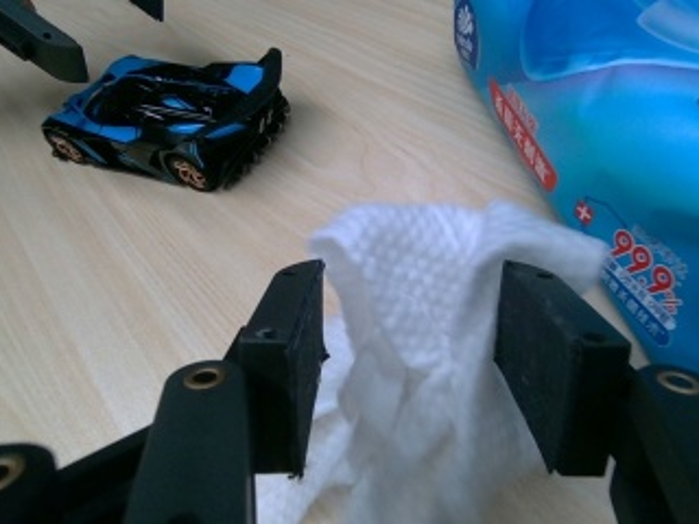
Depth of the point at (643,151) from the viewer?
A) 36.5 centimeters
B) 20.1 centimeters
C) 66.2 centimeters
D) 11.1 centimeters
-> D) 11.1 centimeters
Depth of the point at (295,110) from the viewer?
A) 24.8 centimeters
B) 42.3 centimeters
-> A) 24.8 centimeters
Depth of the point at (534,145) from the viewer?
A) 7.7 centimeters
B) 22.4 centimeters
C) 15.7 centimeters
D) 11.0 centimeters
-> C) 15.7 centimeters
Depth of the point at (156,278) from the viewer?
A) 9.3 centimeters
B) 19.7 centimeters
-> B) 19.7 centimeters
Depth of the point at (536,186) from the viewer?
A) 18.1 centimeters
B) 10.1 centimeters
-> A) 18.1 centimeters
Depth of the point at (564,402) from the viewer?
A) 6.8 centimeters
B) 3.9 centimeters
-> A) 6.8 centimeters
